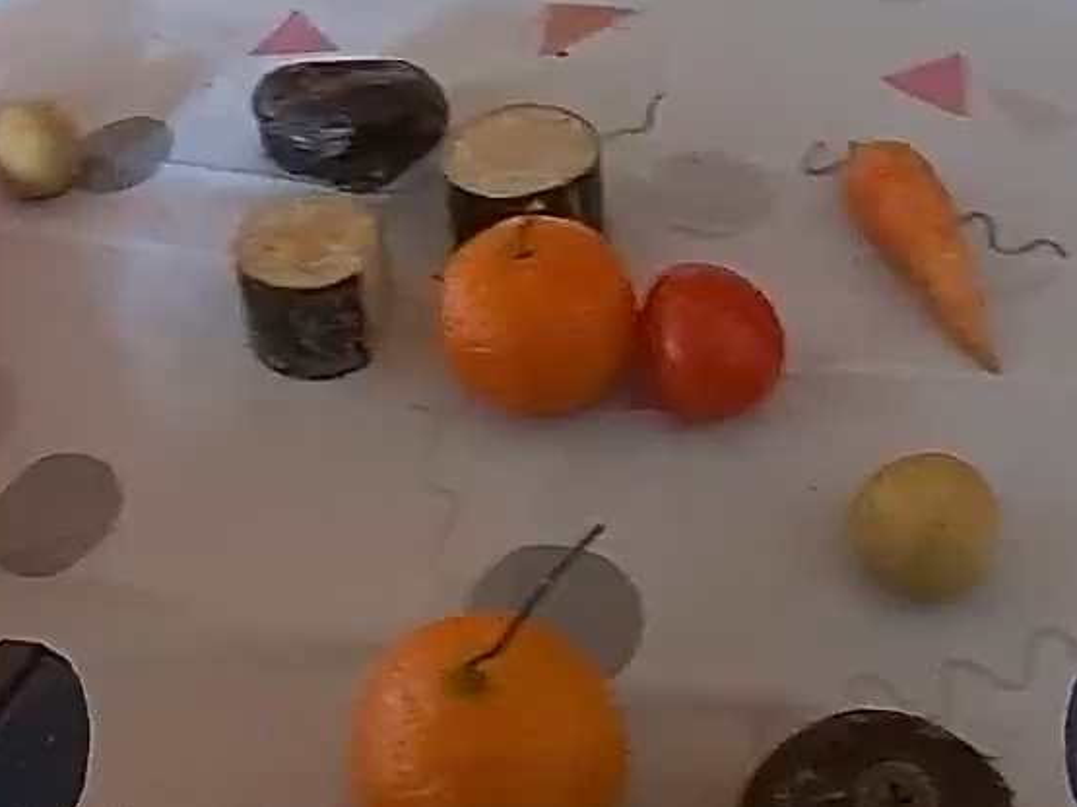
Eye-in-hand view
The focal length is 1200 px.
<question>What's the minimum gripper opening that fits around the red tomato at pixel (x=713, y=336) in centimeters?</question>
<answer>2.8</answer>
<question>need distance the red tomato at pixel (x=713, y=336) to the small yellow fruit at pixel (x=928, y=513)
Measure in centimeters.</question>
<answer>5.3</answer>
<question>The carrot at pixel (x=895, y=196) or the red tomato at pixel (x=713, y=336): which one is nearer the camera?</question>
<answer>red tomato</answer>
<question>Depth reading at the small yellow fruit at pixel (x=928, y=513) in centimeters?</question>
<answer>19.4</answer>
